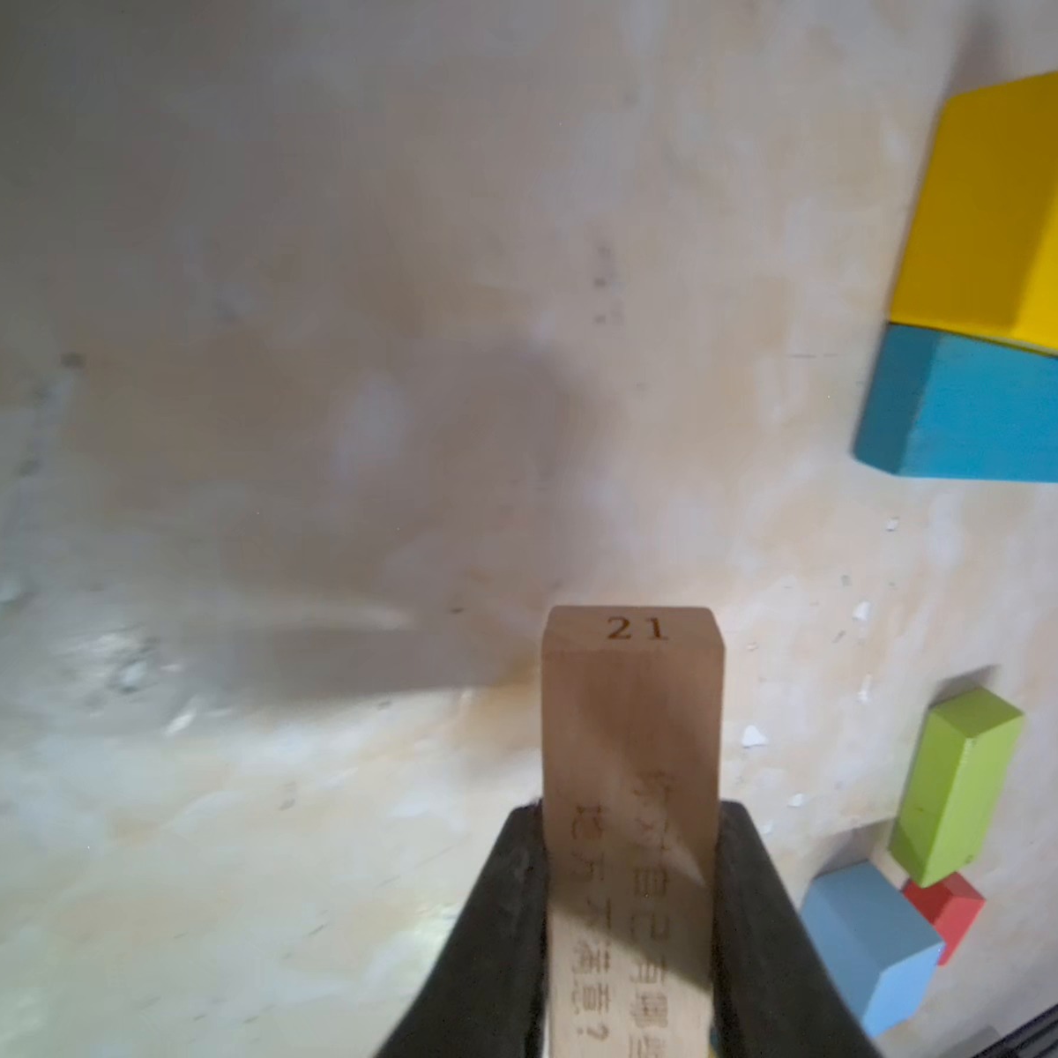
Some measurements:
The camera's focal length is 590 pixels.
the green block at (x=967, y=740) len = 67 mm.
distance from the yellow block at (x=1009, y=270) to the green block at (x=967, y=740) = 138 mm.
